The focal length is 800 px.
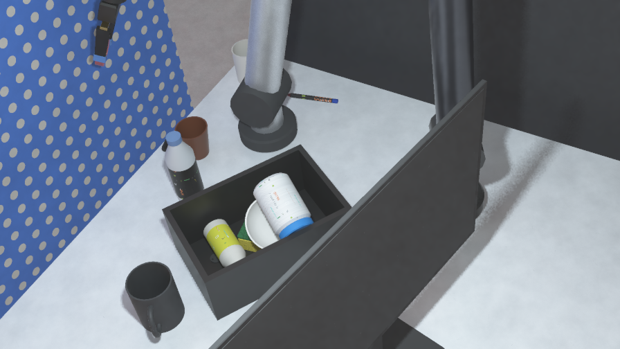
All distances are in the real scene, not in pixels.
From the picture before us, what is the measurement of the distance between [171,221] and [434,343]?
52.5 cm

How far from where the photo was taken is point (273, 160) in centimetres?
157.1

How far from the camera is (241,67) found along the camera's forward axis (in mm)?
1873

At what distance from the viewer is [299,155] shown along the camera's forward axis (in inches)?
62.71

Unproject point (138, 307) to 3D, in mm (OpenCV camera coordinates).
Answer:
(-303, 233, 1418)

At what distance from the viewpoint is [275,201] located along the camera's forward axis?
1.449 m

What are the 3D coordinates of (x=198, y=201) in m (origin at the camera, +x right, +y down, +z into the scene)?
(-0.212, 0.051, 1.535)

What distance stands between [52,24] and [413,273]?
1.000 meters

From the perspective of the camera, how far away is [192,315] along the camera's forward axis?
58.73 inches

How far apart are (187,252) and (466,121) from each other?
1.856ft

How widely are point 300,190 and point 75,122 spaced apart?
62.2 cm

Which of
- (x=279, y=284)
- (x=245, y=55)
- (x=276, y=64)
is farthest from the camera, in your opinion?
(x=245, y=55)

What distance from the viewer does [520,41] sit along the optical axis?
65.94 inches

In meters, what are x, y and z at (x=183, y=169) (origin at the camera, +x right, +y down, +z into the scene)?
(-0.253, -0.009, 1.601)

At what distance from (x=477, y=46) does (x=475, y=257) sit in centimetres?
49.1

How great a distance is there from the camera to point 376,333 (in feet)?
4.173

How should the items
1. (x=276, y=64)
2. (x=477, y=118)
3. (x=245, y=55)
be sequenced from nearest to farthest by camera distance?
(x=477, y=118) < (x=276, y=64) < (x=245, y=55)

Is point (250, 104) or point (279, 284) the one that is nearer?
point (279, 284)

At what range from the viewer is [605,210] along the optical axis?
5.122ft

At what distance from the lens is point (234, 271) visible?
141.0 cm

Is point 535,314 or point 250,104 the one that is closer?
point 535,314

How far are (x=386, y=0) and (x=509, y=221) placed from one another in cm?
56.9

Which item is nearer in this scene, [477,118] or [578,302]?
[477,118]
